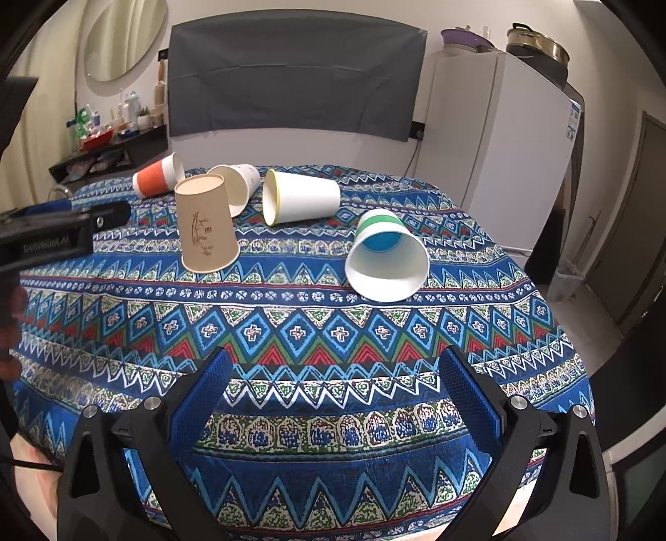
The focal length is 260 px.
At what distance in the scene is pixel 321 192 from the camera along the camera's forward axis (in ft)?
1.04

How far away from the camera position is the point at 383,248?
0.30 metres

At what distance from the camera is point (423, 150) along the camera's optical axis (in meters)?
1.06

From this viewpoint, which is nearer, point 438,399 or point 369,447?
point 369,447

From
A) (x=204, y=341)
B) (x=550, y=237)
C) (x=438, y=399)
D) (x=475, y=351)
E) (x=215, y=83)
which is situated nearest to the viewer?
(x=438, y=399)

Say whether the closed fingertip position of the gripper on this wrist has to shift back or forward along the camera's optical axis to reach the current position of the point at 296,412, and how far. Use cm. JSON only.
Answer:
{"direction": "forward", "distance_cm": 2.1}

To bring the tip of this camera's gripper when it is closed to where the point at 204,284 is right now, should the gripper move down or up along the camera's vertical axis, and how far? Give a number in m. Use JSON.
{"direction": "up", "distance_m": 0.029}

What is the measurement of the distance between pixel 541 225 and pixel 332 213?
3.344ft

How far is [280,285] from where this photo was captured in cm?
24.4

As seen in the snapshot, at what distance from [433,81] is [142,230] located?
49.79 inches

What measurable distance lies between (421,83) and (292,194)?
1091 millimetres

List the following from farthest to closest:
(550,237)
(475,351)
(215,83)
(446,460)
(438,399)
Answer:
(550,237) → (215,83) → (475,351) → (438,399) → (446,460)

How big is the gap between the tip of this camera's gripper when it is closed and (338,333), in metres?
0.08

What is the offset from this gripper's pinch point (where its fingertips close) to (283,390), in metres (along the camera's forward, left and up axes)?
(0.035, 0.035, -0.043)

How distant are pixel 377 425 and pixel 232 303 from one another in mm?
158

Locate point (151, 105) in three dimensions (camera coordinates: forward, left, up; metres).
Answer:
(0.799, 0.875, 0.834)

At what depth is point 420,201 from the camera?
45.1 cm

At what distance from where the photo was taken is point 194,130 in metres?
0.94

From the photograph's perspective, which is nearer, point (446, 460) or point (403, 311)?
point (446, 460)

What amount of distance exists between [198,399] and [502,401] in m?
0.10

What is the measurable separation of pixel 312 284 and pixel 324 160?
1.03 meters

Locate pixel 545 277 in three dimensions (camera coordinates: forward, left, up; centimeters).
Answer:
(152.6, -172.2, -0.8)

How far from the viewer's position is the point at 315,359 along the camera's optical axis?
18.7 centimetres

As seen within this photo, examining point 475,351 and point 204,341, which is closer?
point 204,341

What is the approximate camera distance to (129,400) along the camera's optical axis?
125 millimetres

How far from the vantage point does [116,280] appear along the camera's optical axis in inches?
8.40

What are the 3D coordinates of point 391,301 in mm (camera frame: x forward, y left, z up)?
(243, -57, -23)
